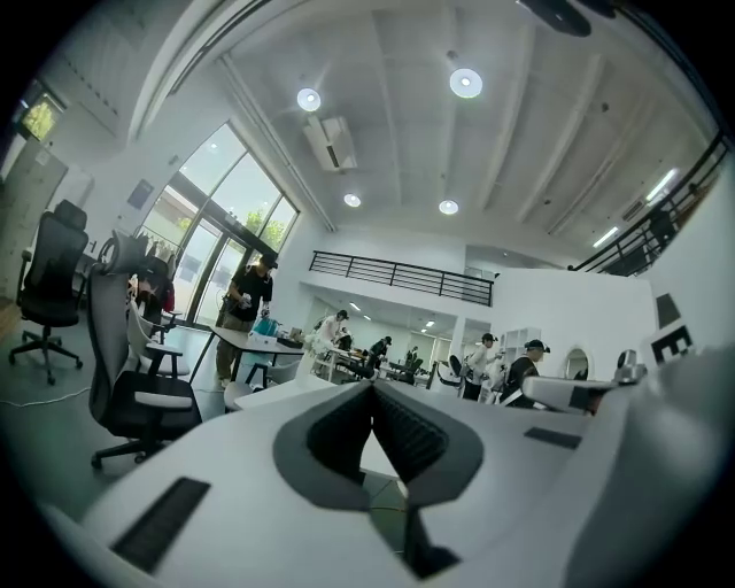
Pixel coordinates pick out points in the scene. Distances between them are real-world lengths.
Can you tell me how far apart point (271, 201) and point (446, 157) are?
16.363ft

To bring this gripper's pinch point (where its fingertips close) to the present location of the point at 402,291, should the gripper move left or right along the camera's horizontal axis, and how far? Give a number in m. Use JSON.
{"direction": "right", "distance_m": 1.012}

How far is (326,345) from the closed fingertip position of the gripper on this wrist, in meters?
0.896

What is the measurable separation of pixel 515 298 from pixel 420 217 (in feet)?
12.860

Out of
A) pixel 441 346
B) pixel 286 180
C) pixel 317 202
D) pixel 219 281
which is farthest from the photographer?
pixel 441 346

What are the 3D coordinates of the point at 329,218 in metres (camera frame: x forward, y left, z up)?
(5.909, 1.393, 2.747)

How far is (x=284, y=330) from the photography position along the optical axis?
5.541 metres

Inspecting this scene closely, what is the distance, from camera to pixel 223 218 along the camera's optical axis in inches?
122.43

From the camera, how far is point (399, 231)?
5739mm

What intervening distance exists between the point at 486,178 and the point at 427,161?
5.974ft

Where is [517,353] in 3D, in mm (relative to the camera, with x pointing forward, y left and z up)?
(2490, -2734, -1076)

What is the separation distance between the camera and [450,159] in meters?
3.808

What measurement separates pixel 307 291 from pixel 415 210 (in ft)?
16.176

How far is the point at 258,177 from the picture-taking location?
367.7 cm

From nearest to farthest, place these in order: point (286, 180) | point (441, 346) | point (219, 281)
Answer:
point (219, 281), point (286, 180), point (441, 346)

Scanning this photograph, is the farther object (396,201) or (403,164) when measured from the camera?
(396,201)

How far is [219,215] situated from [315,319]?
5237mm

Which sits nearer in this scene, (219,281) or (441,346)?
(219,281)

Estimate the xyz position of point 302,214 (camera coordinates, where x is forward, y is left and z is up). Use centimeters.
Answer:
(536.9, 219.8, 272.5)

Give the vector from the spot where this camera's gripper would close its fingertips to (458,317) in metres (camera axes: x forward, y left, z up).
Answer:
(4.198, -2.438, -0.570)

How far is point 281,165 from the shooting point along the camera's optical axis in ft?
12.733

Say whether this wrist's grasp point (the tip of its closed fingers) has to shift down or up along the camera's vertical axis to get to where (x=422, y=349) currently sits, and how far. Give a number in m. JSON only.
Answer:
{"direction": "down", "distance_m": 2.592}

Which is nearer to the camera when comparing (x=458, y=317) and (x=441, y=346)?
(x=458, y=317)

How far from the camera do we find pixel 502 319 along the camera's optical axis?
348.9 cm

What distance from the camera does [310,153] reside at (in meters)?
4.391

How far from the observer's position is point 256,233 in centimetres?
415.8

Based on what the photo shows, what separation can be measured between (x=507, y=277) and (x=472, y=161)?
10.818 feet
